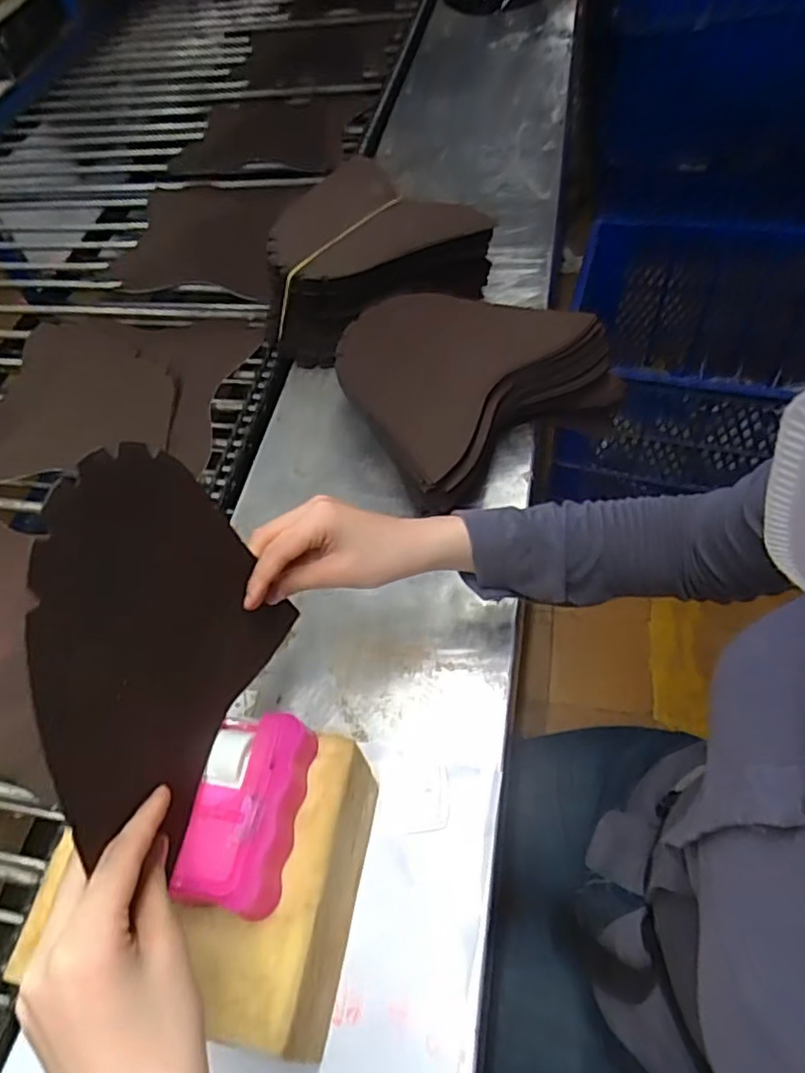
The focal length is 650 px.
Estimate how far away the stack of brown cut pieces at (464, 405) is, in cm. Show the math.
Endpoints: (389, 456), (596, 317)
True size ≈ 26.4 cm
Size in pixels = √((596 − 389)² + (456 − 317)²) = 249 px
Distance from the camera = focal length × true size ÷ size in pixels = 650 × 26.4 ÷ 249 = 68.9 cm
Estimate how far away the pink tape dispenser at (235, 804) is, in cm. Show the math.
Endpoints: (286, 713), (234, 915)
True size ≈ 12.4 cm
Size in pixels = √((286 − 234)² + (915 − 713)²) = 209 px
Distance from the camera = focal length × true size ÷ size in pixels = 650 × 12.4 ÷ 209 = 38.6 cm
